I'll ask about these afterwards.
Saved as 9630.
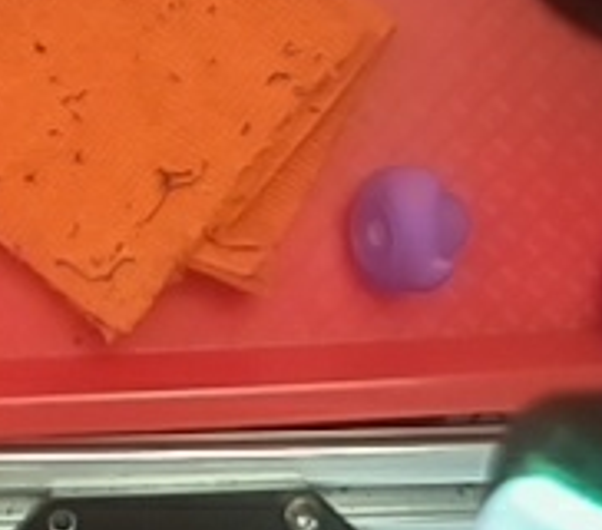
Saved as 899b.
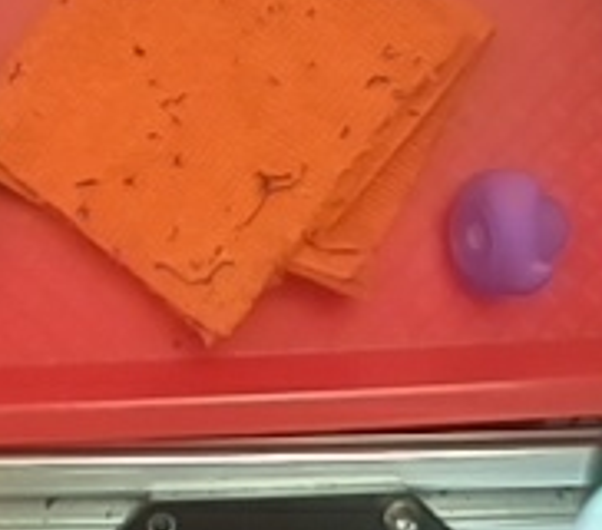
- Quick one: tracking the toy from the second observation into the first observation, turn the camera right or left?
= left
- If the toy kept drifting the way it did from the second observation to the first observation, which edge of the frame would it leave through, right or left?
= left
